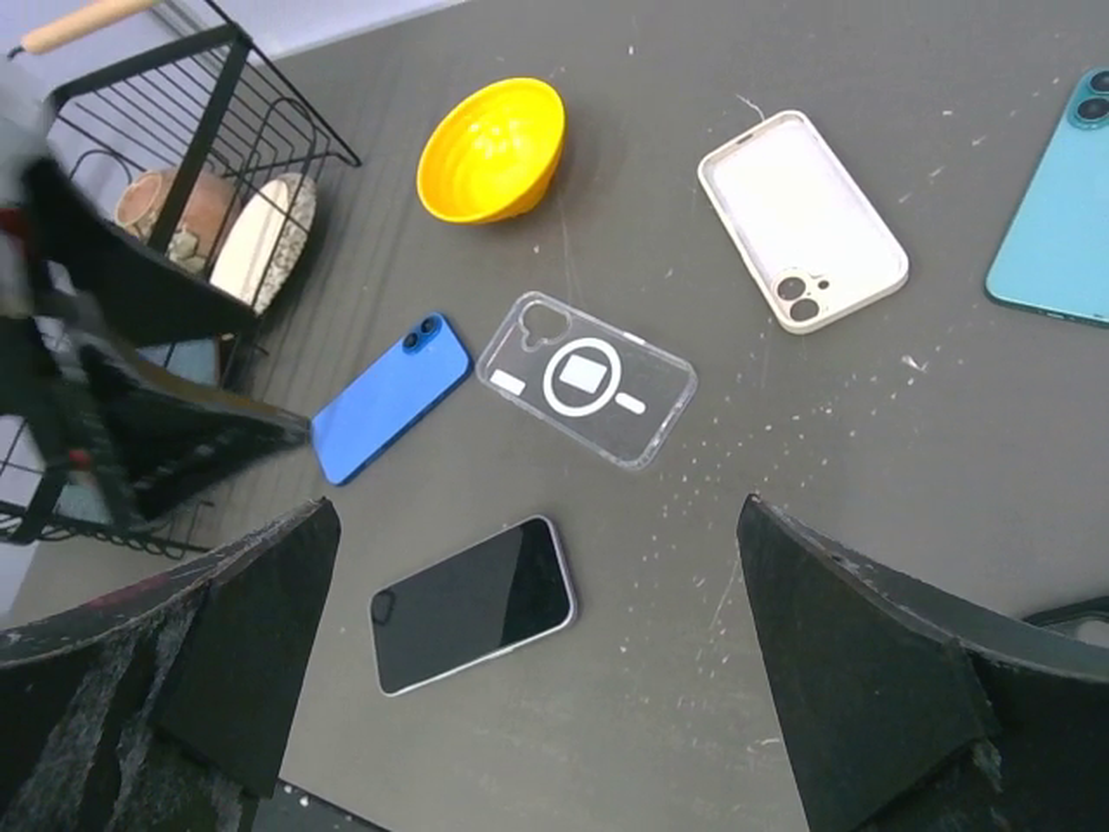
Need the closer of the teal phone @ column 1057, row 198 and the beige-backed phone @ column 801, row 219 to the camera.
The teal phone
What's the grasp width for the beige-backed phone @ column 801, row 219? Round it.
Approximately 8 centimeters
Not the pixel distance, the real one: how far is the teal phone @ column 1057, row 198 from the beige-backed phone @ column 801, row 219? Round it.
Approximately 13 centimeters
